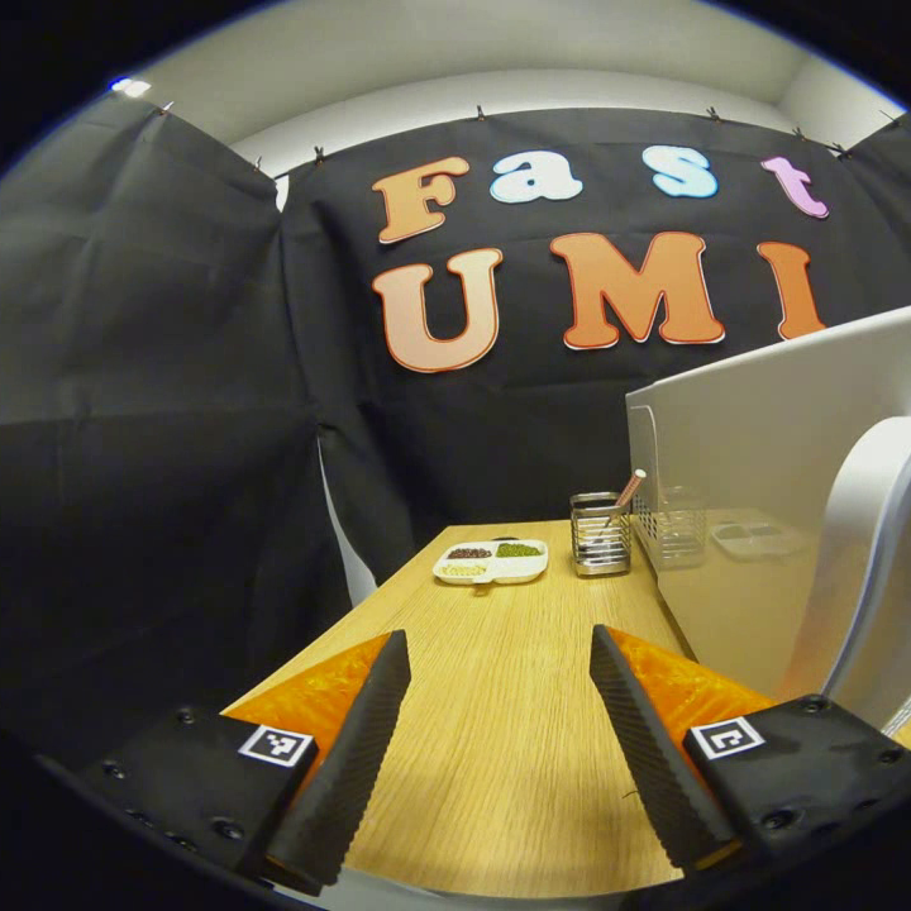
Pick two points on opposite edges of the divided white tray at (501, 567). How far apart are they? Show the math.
Physical size ~ 15.9 cm
Edge pixels: (435, 563), (546, 559)
Apparent size = sqrt((546 - 435)**2 + (563 - 559)**2) = 111 px
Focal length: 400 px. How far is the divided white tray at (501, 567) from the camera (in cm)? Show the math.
Depth = focal length * physical size / apparent size = 400 * 15.9 / 111 = 57.3 cm
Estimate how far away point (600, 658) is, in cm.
12.6
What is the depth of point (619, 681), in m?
0.10
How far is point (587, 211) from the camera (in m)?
0.78
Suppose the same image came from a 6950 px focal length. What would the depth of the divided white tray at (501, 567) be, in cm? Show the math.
Depth = focal length * physical size / apparent size = 6950 * 15.9 / 111 = 995.5 cm
